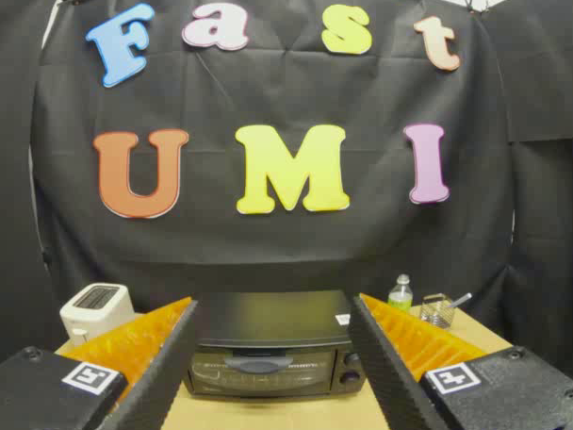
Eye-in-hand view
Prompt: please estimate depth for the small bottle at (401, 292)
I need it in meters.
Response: The distance from the camera to the small bottle at (401, 292) comes out to 0.68 metres.

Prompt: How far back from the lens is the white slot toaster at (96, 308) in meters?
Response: Along the camera's viewing axis, the white slot toaster at (96, 308) is 0.55 metres out.

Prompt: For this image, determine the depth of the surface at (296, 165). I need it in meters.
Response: From where the picture was taken, the surface at (296, 165) is about 0.92 metres away.

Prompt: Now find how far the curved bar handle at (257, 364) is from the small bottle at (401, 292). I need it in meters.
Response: The straight-line distance between the small bottle at (401, 292) and the curved bar handle at (257, 364) is 0.42 metres.

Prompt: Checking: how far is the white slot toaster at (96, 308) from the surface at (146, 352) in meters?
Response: From the white slot toaster at (96, 308) to the surface at (146, 352) it is 0.62 metres.

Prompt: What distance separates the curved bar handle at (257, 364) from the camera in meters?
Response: The depth at the curved bar handle at (257, 364) is 0.41 metres.

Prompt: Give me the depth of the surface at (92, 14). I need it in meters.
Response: In camera coordinates, the surface at (92, 14) has a depth of 0.74 metres.

